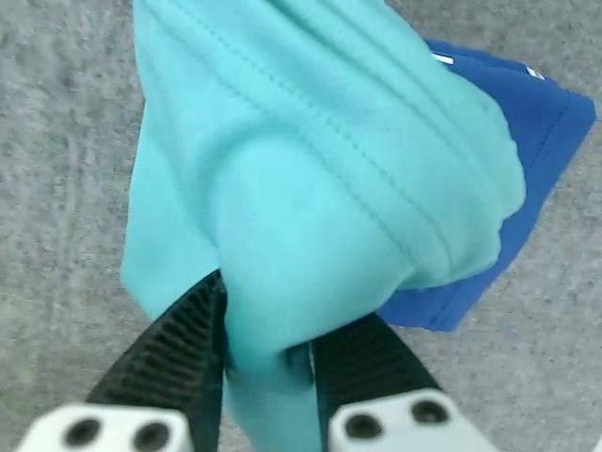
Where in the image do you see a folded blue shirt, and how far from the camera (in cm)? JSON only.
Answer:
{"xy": [543, 141], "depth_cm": 22.7}

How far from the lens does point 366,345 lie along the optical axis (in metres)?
0.098

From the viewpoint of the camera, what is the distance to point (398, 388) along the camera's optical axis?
0.280 ft

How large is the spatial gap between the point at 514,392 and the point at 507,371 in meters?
0.022

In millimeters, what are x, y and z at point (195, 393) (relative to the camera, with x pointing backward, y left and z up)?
(-86, 20, -34)

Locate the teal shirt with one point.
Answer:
[311,188]

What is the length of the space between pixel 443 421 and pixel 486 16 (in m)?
0.228

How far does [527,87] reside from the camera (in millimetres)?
215

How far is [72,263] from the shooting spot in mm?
222

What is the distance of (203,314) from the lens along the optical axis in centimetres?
10.6

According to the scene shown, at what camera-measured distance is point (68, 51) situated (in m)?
0.192

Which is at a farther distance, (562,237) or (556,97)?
(562,237)

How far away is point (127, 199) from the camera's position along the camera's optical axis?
0.216 metres

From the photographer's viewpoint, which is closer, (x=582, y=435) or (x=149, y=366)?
(x=149, y=366)

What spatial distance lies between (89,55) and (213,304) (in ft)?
0.481

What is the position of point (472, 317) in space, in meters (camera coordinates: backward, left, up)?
(-0.294, -0.121, -0.066)

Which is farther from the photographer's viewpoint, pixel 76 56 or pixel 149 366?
pixel 76 56

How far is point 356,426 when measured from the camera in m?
0.076

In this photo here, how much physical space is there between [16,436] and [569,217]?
0.369 meters
